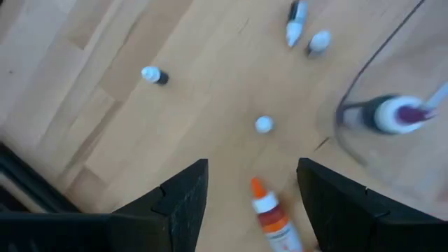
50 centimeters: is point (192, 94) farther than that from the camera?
Nope.
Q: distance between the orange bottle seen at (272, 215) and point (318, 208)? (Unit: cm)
18.9
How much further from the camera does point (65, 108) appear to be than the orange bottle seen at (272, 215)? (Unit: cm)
6.2
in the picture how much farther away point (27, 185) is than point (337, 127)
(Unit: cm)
4.6
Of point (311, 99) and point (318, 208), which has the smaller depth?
point (318, 208)
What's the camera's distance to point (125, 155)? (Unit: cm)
31.1
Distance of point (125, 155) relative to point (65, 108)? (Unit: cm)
11.2
